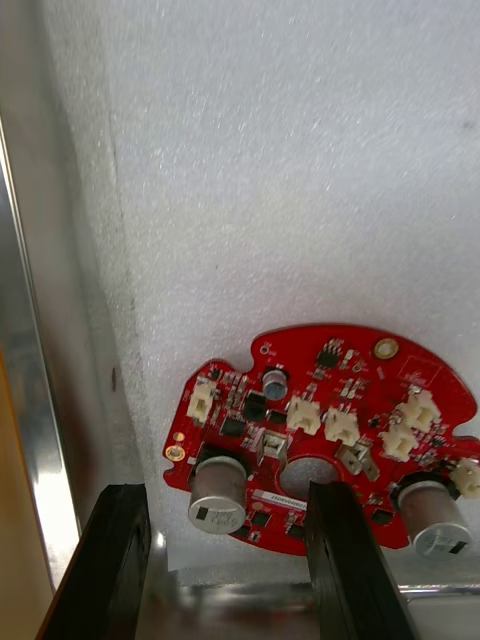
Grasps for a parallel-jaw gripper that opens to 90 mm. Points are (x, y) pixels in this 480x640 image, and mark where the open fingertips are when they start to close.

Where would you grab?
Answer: [[158, 476], [282, 492]]

